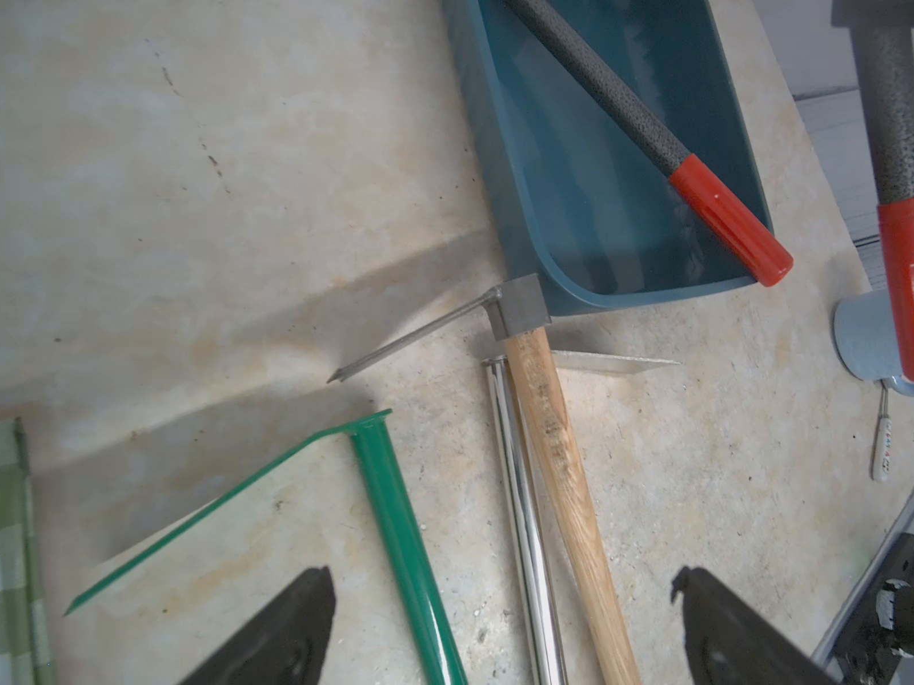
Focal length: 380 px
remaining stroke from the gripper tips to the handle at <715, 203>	237 millimeters
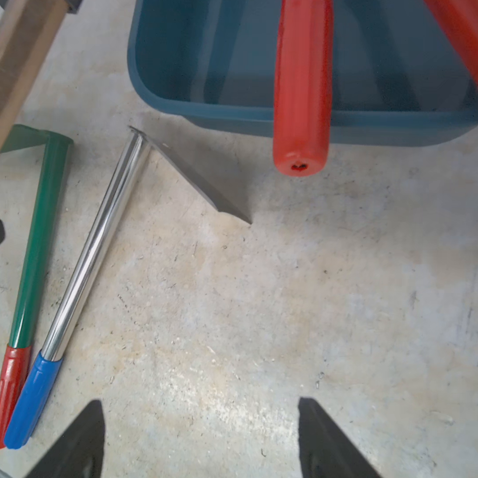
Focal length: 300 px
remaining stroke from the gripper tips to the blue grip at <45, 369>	157 millimeters
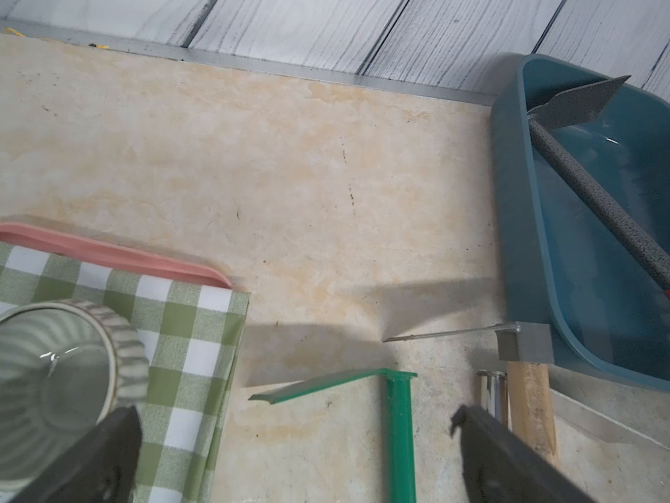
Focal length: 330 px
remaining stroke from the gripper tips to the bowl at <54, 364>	112 millimeters
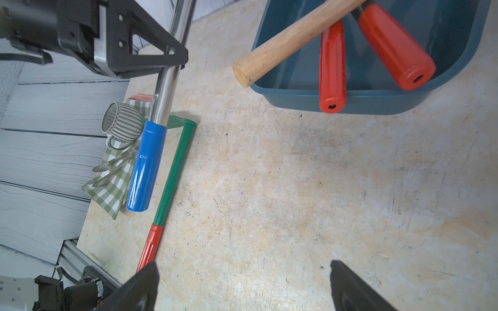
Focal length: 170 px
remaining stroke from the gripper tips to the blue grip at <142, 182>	112 millimeters
